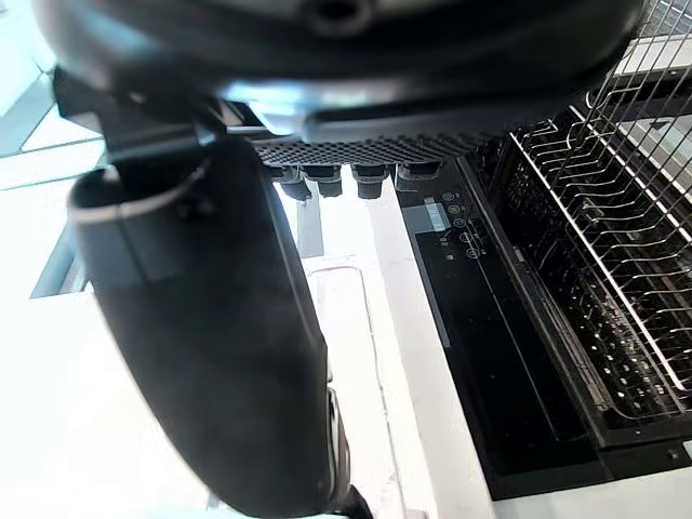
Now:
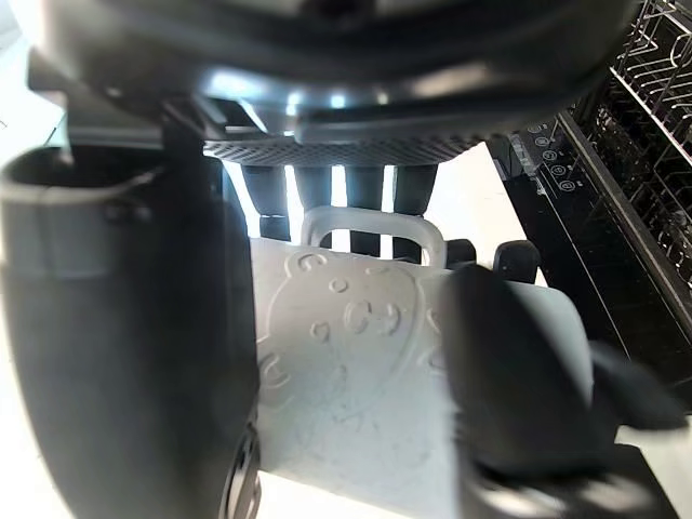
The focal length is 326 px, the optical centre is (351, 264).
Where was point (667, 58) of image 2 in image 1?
[564, 141]
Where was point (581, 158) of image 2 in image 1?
[486, 227]
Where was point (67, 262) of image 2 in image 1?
moved
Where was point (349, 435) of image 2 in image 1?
out of view
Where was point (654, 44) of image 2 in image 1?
[555, 127]
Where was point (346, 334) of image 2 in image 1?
out of view
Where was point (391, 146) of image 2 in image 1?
on the gripper
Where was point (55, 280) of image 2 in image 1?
moved
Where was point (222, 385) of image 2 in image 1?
on the gripper
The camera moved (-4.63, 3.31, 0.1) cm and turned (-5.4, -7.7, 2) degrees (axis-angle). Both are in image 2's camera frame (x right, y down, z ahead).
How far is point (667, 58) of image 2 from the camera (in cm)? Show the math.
Same point in image 1: (564, 141)
Lens distortion: too large to triangulate
Estimated depth ≈ 41.7 cm
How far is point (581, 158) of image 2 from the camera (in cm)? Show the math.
Same point in image 1: (486, 227)
Lens distortion: small
Corrected for the turn = (486, 227) rotated by (5.4, 7.7, -2) degrees = (541, 186)
Shift in x = 541 − 581 = -40 px
Pixels from centre = 541 − 351 = 190 px
Depth = (focal length × move right − pixels from centre × move ahead) ÷ shift = (326 × (-4.63) − 190 × 0.1) ÷ (-40) = (-1509.38 − 19) ÷ (-40) = -1528.38 ÷ (-40) = 38.2 cm
